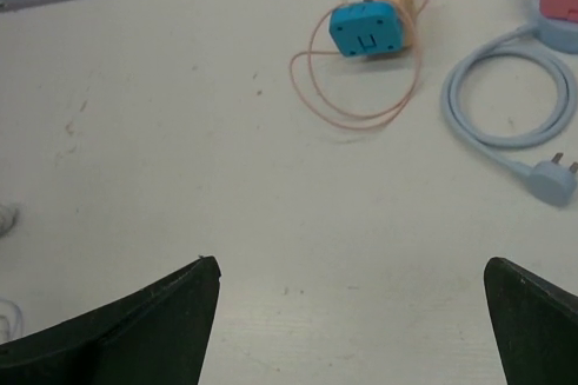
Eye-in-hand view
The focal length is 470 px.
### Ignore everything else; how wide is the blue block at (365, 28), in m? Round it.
Probably around 0.07 m.

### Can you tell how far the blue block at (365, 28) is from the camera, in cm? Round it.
43 cm, roughly.

